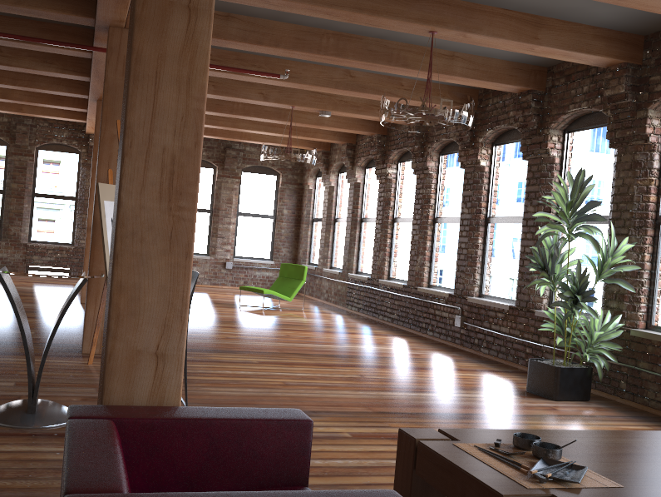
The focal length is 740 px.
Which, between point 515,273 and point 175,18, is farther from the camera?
point 515,273

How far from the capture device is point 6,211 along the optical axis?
1505cm

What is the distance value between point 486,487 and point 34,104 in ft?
38.4

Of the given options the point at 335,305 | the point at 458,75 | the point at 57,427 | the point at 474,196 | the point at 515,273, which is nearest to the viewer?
the point at 57,427

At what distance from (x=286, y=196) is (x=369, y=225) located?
3.98 m

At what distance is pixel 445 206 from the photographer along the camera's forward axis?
35.6 ft

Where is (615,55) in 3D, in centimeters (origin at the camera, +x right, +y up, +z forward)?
(260, 176, 687)

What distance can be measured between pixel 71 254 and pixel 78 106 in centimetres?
428

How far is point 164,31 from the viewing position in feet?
8.77

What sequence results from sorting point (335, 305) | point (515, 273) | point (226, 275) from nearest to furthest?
1. point (515, 273)
2. point (335, 305)
3. point (226, 275)

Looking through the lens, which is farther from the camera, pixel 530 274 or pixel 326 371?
pixel 530 274

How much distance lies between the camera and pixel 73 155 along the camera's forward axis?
15.6m

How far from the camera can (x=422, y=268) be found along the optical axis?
11083mm

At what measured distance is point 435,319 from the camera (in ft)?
34.3

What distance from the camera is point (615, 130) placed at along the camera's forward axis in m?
7.24

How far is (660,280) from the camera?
269 inches

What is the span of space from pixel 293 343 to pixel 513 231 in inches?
118

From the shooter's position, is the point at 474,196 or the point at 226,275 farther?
the point at 226,275

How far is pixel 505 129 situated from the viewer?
931cm

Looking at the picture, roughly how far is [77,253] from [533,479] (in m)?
14.5

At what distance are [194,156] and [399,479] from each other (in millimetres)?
1446

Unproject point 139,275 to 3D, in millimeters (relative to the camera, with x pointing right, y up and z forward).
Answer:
(-703, -98, 2676)

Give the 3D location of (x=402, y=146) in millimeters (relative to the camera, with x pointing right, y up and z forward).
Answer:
(1154, 1638, 11855)
